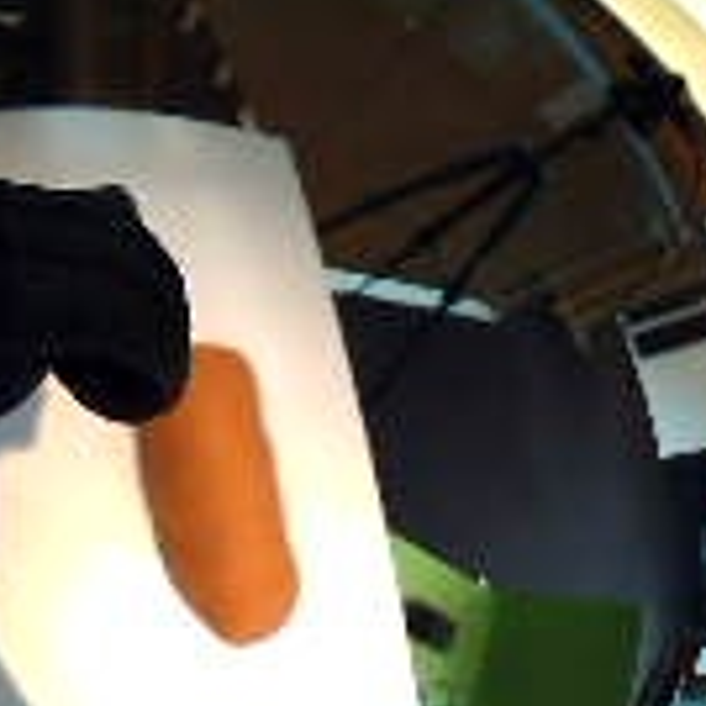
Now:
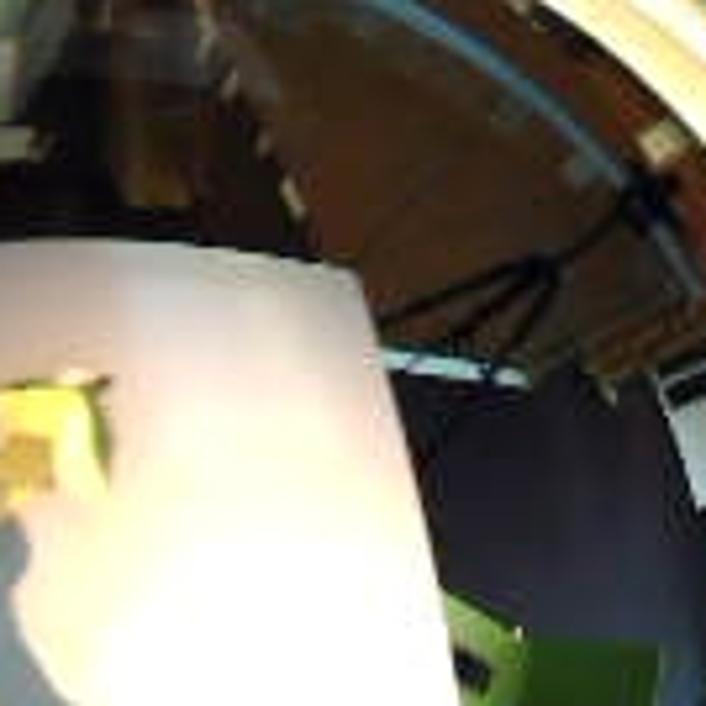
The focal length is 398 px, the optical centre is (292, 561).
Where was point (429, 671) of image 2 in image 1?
[375, 648]
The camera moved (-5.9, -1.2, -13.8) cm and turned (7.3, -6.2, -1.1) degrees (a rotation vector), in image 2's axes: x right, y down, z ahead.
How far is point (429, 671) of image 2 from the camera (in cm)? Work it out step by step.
In image 1: (375, 648)
Lens distortion: too large to triangulate
Estimated depth ≈ 46.1 cm
